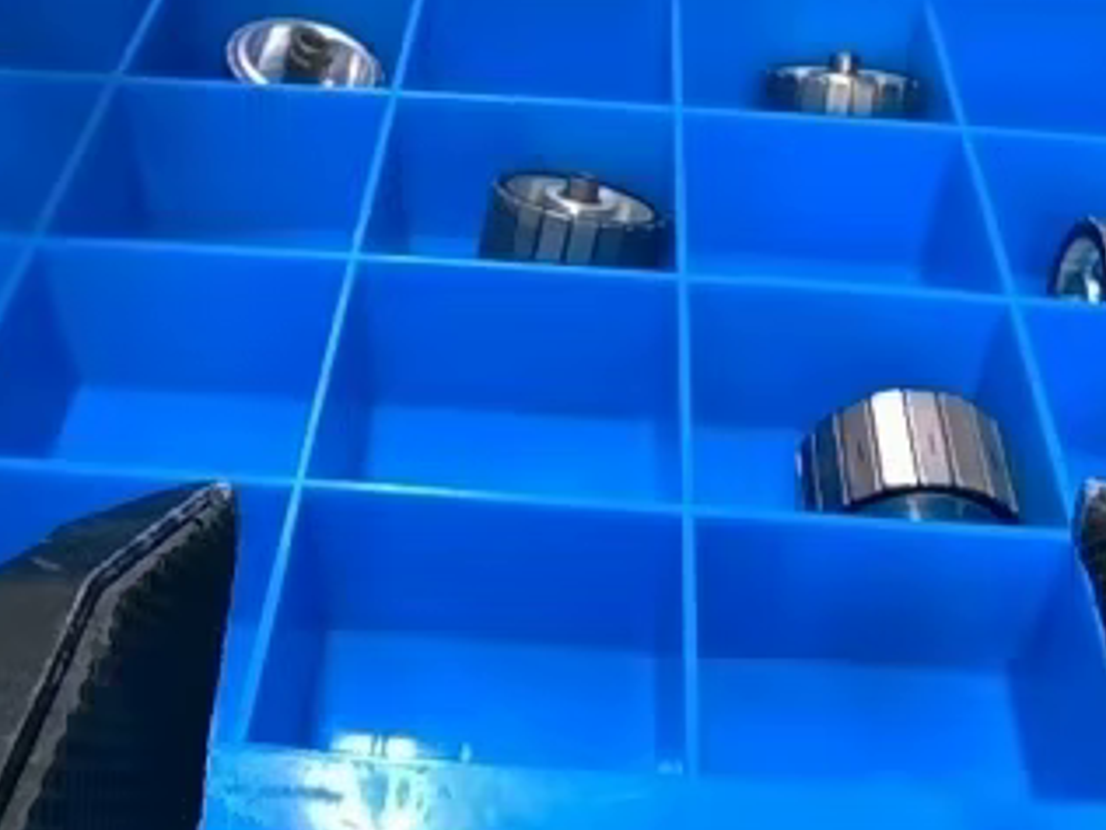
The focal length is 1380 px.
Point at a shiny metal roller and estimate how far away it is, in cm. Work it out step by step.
Location: (901, 450)
Edge pixels: (799, 455), (1006, 455)
Size in the image = 1006 - 799 = 207 px
Actual size ≈ 3.1 cm
Depth = focal length × actual size / size in the image = 1380 × 3.1 / 207 = 20.7 cm
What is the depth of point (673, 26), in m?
0.292
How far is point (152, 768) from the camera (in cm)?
8.0
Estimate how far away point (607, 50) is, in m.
0.311
